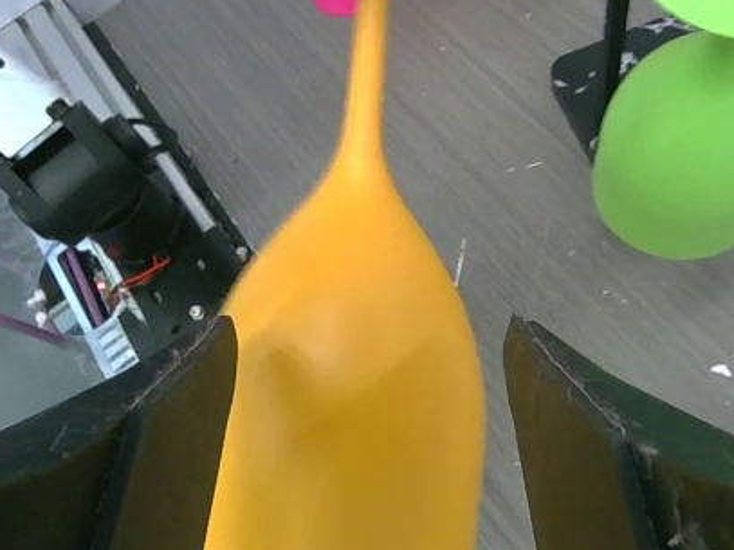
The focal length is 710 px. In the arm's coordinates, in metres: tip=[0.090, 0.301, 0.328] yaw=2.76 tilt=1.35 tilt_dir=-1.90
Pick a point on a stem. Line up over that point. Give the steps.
Stem: at (361, 141)
Spot straight below the gripper: (371, 340)
Offset right in the picture ≈ -0.002 m
Offset up in the picture ≈ 0.047 m
Picture right, in the arm's axes = (cos(yaw), sin(yaw)) = (cos(2.76), sin(2.76)) = (-0.928, 0.372)
Picture up, in the arm's axes = (-sin(yaw), cos(yaw)) = (-0.372, -0.928)
Move = offset right × picture right + offset up × picture up = -0.002 × (-0.928, 0.372) + 0.047 × (-0.372, -0.928) = (-0.016, -0.044) m
New position = tip + move = (0.090, 0.301) + (-0.016, -0.044) = (0.074, 0.257) m
Distance to move = √((-0.016)² + (-0.044)²) = 0.047 m
Lined up already (within 0.02 m)? 0.047 ≥ 0.02, so no
